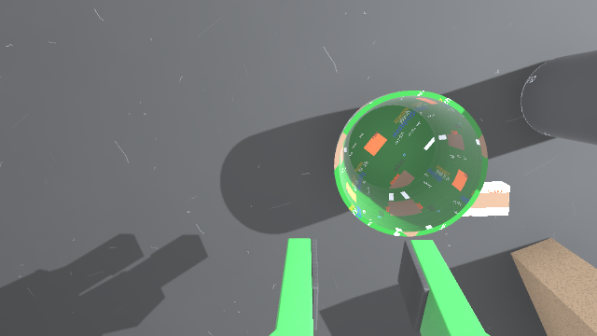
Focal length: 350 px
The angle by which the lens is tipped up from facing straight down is 14°.
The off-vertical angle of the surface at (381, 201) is 7°.
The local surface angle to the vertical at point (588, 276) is 0°.
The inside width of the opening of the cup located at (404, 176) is 7.3 cm.
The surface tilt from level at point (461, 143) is 86°.
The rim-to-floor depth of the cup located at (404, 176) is 6.9 cm.
